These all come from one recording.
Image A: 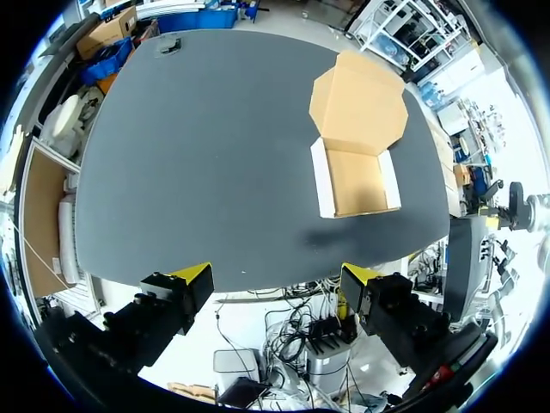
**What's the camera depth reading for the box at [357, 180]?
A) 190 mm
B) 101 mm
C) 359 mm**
C

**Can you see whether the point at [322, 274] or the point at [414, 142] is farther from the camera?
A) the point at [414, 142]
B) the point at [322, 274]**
A

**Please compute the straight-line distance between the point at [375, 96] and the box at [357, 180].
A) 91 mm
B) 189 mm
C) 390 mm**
B

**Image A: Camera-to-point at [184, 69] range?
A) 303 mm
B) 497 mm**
A

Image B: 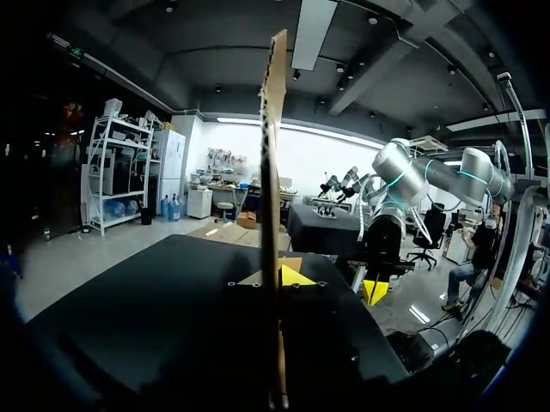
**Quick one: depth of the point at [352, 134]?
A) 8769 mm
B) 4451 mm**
B

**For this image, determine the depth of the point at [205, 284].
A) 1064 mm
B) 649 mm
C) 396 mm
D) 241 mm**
C

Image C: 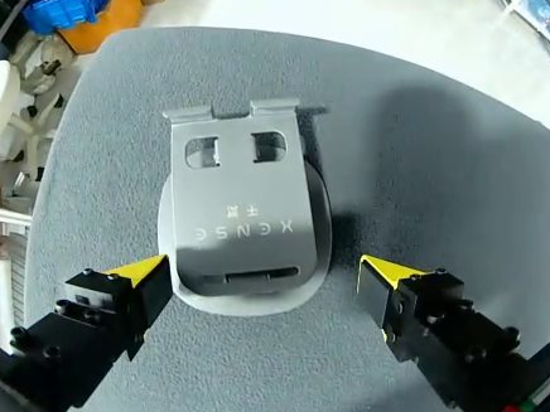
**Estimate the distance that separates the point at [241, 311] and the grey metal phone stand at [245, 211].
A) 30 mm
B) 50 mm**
B

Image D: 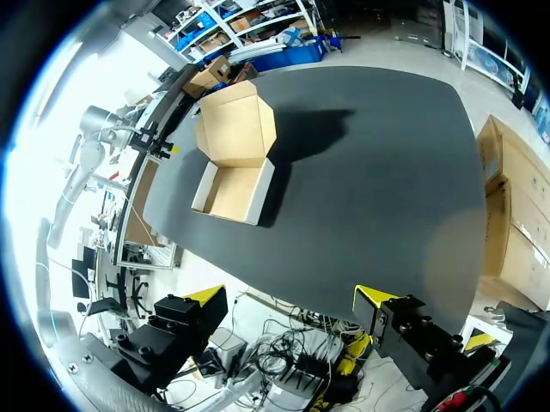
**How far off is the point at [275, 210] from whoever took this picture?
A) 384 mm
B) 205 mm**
A

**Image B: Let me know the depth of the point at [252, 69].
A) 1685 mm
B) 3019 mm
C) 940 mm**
B

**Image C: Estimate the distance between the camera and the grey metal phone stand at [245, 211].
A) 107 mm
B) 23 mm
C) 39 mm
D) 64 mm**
A

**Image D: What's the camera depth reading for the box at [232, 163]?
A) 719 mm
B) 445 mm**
B

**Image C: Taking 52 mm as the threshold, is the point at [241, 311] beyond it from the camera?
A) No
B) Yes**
B

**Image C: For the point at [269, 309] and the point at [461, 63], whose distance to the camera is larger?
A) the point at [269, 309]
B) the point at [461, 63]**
B

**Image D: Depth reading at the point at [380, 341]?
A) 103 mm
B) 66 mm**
B

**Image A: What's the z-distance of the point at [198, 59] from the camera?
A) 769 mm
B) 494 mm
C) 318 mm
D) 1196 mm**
C

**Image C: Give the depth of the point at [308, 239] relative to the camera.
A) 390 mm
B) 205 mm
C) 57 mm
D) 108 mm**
D

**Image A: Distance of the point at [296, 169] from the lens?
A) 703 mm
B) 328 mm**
B

